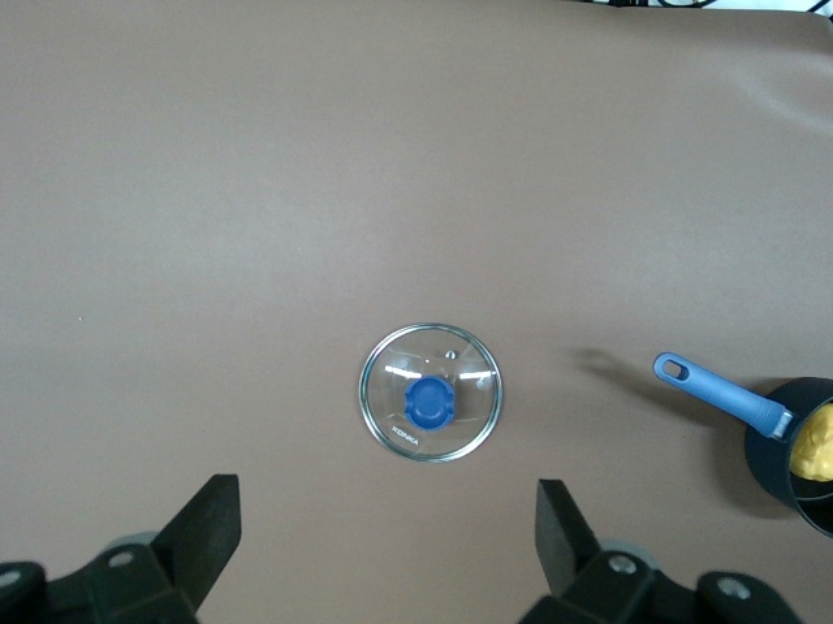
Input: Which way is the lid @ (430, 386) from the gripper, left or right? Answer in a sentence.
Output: Compared with the jaws, the lid @ (430, 386) is off to the right.
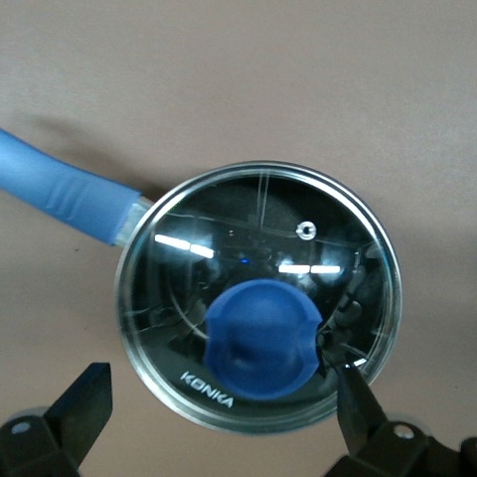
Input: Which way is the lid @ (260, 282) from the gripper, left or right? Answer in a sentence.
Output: Compared with the jaws, the lid @ (260, 282) is off to the right.
